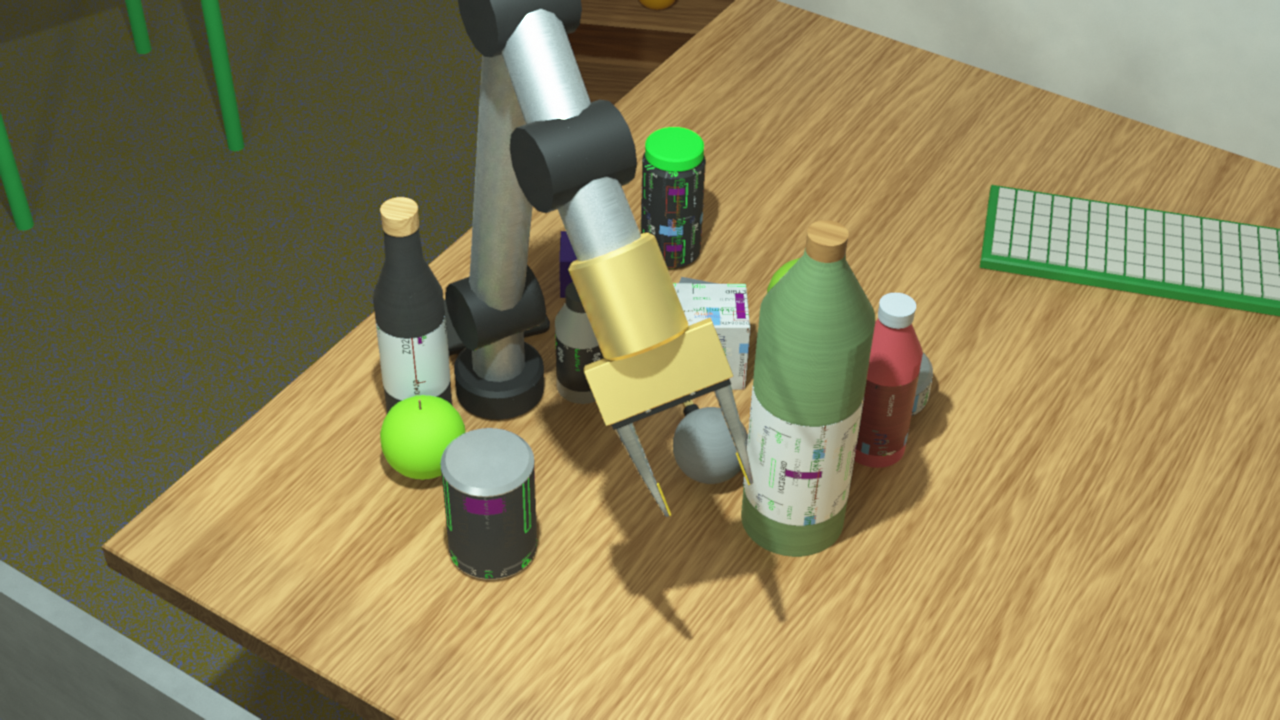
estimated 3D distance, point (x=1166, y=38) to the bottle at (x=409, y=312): 3 ft
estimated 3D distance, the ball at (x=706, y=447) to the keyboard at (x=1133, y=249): 2 ft
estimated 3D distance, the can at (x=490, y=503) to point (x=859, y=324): 1 ft
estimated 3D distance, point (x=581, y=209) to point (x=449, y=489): 1 ft
